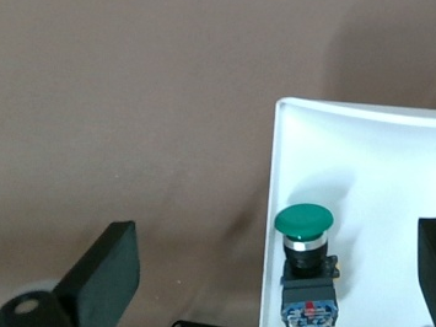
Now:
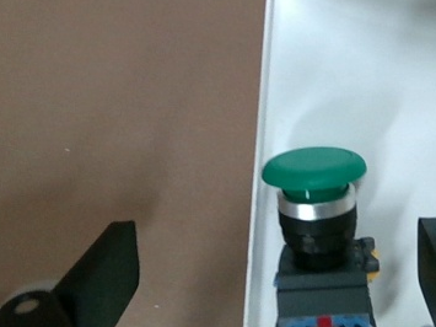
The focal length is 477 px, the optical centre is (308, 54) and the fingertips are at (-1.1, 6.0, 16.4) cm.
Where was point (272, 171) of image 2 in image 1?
[280, 223]
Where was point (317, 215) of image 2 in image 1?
[305, 248]
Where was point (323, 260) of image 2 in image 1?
[309, 271]
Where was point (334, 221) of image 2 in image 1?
[315, 251]
